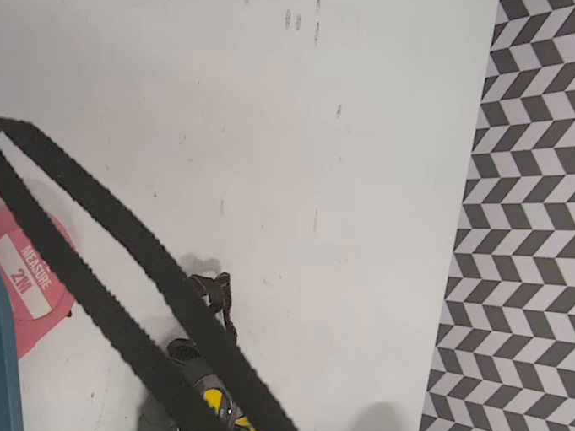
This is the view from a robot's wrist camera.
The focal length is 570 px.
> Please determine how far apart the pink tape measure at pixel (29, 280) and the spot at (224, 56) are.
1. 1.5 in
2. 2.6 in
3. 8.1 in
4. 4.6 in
3. 8.1 in
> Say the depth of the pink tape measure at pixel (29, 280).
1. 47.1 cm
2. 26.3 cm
2. 26.3 cm
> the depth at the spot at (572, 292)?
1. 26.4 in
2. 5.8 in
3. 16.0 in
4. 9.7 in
1. 26.4 in
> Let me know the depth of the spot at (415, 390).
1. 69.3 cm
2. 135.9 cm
1. 69.3 cm
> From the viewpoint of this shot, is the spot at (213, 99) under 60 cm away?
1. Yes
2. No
1. Yes
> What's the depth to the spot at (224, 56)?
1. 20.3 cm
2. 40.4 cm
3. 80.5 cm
2. 40.4 cm
